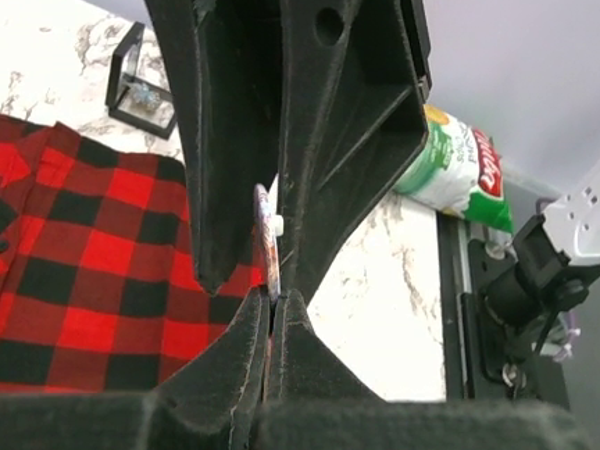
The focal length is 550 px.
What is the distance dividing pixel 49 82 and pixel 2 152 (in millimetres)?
118

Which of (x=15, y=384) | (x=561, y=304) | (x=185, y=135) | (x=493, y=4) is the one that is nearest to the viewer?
(x=185, y=135)

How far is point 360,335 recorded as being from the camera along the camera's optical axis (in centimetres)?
54.2

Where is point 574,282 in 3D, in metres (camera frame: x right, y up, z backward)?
(0.270, -0.057, -0.532)

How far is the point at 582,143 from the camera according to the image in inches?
32.34

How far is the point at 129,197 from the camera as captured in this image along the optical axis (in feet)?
1.72

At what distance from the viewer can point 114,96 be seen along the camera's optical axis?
0.57 meters

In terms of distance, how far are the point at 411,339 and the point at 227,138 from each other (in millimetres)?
442

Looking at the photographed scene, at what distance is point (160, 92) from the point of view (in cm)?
62.9

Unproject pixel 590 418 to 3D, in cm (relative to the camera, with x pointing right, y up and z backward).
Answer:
(32.7, -21.7, -60.1)

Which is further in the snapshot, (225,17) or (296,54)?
(225,17)

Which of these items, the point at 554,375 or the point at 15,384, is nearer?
the point at 15,384

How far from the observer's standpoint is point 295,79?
0.14m

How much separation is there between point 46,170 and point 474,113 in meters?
0.59

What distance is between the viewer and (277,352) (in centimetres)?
9.7

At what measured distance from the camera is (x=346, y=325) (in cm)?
54.3

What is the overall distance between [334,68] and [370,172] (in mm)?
50

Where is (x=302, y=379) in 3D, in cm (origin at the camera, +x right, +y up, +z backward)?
(0.0, -2.4, -8.4)

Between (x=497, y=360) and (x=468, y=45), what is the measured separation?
1.356 feet

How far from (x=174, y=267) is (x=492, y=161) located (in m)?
0.44

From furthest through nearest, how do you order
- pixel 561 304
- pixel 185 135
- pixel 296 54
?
pixel 561 304 > pixel 185 135 > pixel 296 54

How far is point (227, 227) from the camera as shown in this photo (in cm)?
17.8

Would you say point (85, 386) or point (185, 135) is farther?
point (85, 386)
